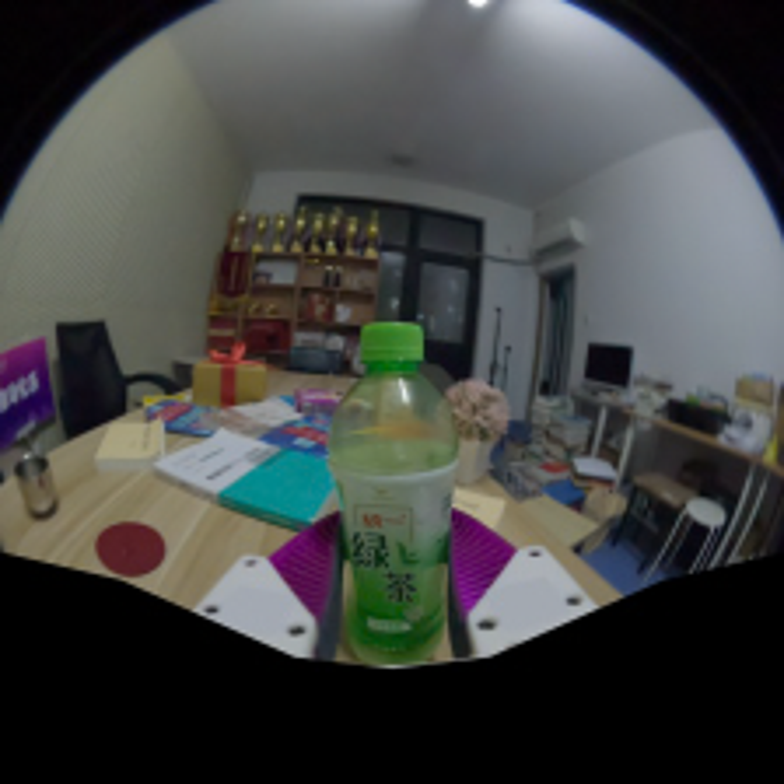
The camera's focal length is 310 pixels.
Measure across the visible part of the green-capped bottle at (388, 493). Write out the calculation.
True span ≈ 4.2 cm
Endpoints: (337, 493), (453, 493)
Span in the image = 453 − 337 = 116 px
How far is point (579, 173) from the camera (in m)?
2.083
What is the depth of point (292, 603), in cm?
6.9
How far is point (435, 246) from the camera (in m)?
3.341
